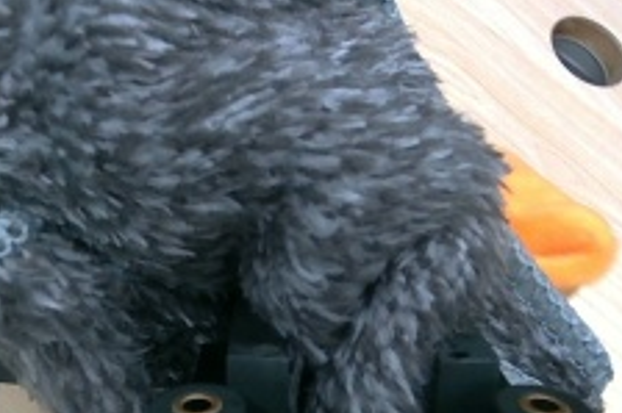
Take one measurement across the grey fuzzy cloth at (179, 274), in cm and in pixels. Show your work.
Physical size ≈ 6.8 cm
Edges: (14, 373), (453, 112)
Size in the image = √((453 - 14)² + (373 - 112)²) = 511 px
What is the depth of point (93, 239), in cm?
7.9
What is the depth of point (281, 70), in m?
0.073
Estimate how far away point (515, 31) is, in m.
0.337
